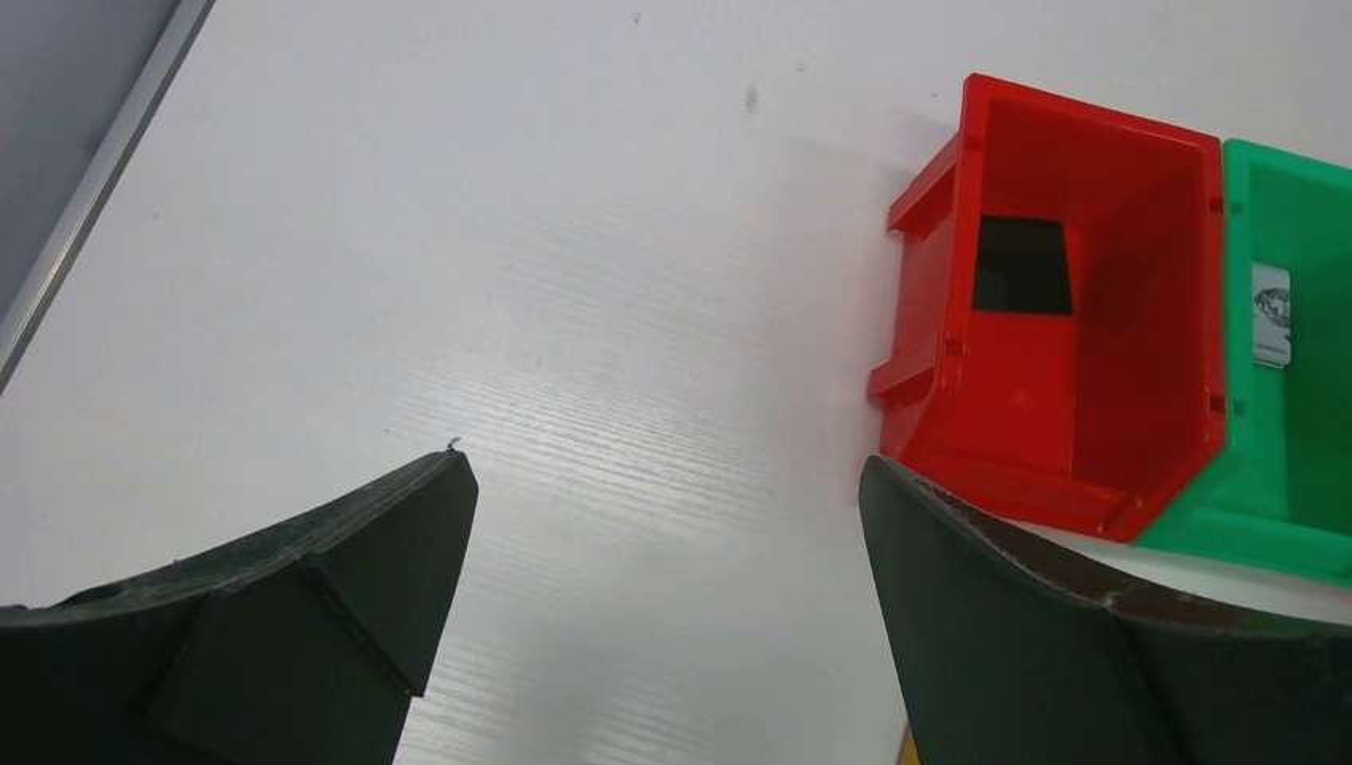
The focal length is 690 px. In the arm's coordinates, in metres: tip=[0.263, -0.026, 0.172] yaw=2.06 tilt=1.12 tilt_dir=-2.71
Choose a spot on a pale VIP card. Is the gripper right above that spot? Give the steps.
Pale VIP card: pixel (1269, 278)
Spot straight below the gripper: (631, 510)
Offset right in the image ≈ 0.345 m
Offset up in the image ≈ 0.130 m
Image right, in the arm's axes = (cos(yaw), sin(yaw)) = (cos(2.06), sin(2.06)) = (-0.470, 0.883)
Image up, in the arm's axes = (-sin(yaw), cos(yaw)) = (-0.883, -0.470)
Move = offset right * image right + offset up * image up = 0.345 * (-0.470, 0.883) + 0.130 * (-0.883, -0.470) = (-0.277, 0.244) m
Goal = tip + move = (0.263, -0.026) + (-0.277, 0.244) = (-0.014, 0.218) m
Distance to move = sqrt((-0.277)^2 + 0.244^2) = 0.369 m
Lined up (within 0.02 m)? 0.369 >= 0.02, so no
